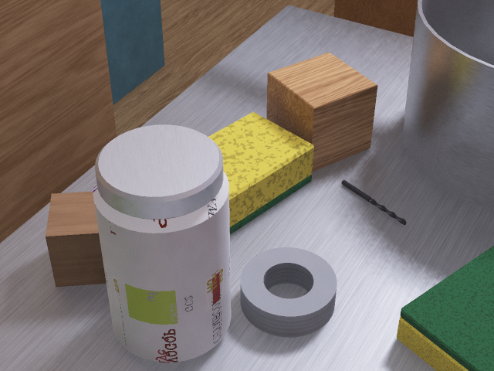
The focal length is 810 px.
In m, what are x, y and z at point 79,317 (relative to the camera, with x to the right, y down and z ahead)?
(-0.106, 0.084, 0.514)

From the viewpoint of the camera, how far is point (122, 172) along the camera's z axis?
42.1 centimetres

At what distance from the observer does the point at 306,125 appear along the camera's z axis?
0.61m

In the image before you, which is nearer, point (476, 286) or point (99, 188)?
point (99, 188)

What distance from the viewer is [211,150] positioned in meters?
0.44

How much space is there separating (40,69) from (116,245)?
582 millimetres

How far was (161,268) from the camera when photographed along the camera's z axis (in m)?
0.43

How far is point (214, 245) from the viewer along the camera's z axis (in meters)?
0.44

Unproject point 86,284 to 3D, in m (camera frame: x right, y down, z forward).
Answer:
(-0.107, 0.065, 0.536)

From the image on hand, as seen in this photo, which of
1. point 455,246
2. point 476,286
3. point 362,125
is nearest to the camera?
point 476,286

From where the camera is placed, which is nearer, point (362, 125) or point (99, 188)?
point (99, 188)

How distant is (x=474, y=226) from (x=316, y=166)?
0.13m

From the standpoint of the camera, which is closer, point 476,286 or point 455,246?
point 476,286

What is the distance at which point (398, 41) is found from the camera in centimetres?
79.9

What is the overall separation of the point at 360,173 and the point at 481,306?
6.89 inches

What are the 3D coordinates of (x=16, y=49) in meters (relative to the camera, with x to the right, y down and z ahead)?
(-0.260, -0.154, 0.912)

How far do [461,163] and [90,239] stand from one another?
27.3 cm

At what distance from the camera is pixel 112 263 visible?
444 mm

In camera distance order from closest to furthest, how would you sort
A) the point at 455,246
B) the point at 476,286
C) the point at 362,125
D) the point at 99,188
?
the point at 99,188, the point at 476,286, the point at 455,246, the point at 362,125

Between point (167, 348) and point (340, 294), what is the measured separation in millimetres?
125

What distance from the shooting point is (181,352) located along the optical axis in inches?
18.67

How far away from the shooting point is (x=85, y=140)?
42.60 inches

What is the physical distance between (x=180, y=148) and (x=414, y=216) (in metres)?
0.23
